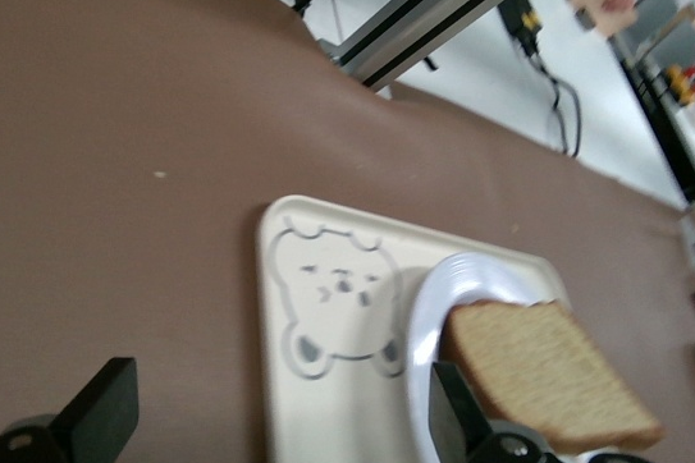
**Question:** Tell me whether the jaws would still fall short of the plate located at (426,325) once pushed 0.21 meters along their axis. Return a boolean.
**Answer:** false

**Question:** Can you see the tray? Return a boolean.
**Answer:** true

